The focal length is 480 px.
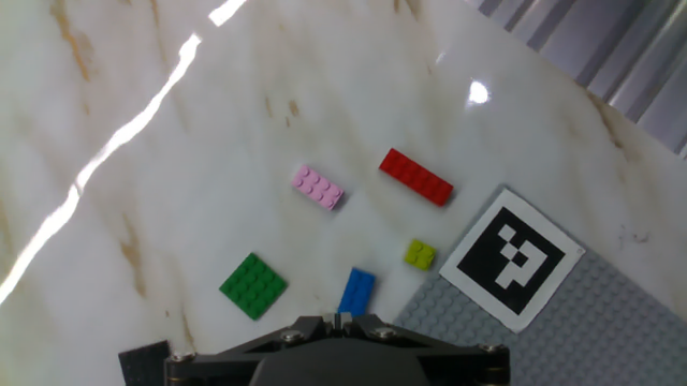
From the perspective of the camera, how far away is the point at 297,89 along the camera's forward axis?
32.6 cm

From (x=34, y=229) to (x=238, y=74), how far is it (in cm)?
17.0

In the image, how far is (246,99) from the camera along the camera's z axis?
1.067ft

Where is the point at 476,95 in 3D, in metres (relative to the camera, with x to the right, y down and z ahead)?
(0.087, -0.062, 0.325)

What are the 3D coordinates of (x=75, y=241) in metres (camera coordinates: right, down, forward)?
(-0.179, 0.035, 0.322)

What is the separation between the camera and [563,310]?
0.317 metres

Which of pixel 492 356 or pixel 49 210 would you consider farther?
pixel 49 210

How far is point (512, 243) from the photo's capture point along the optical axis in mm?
318

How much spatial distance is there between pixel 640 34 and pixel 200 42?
29.7 centimetres

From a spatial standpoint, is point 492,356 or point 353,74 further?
point 353,74

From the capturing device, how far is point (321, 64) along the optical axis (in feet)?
1.070

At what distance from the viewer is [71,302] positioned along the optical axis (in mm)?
320

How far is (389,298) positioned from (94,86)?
0.242 meters

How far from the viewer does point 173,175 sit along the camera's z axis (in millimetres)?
323

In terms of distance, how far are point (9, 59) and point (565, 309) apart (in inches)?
15.94

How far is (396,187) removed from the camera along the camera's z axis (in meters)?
0.323

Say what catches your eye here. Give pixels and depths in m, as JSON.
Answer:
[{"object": "red brick", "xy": [414, 176], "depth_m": 0.314}, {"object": "pink brick", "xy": [320, 187], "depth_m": 0.314}, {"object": "blue brick", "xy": [356, 292], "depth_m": 0.313}, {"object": "green plate", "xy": [254, 284], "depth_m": 0.318}, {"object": "black-and-white marker", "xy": [511, 258], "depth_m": 0.317}]
